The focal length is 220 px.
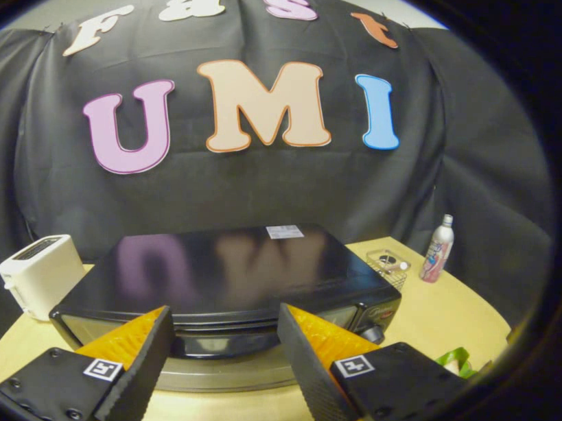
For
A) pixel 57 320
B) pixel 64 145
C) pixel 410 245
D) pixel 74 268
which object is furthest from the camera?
pixel 410 245

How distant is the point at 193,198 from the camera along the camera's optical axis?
0.60 m

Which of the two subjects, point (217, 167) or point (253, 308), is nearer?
point (253, 308)

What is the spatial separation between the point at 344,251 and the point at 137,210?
592mm

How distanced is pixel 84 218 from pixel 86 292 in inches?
23.56

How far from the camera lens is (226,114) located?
53.9 cm

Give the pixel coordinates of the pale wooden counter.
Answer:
(445, 313)

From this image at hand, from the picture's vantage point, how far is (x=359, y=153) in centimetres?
68.0

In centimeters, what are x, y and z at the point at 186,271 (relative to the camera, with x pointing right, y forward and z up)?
(-9.5, 20.8, -7.3)

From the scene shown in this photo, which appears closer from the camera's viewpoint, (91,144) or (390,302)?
(390,302)

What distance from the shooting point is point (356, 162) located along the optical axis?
2.252ft

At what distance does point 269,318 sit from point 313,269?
8.7cm

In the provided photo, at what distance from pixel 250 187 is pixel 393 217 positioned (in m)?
0.54

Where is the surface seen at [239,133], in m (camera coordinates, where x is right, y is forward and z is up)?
(-0.101, 0.566, 0.239)

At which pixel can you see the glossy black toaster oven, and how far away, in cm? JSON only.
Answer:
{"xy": [225, 280], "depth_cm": 20.0}

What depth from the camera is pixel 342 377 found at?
59 mm

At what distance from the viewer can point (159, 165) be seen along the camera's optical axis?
554 mm

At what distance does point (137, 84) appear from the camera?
46.3cm

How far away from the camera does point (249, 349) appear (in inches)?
5.36
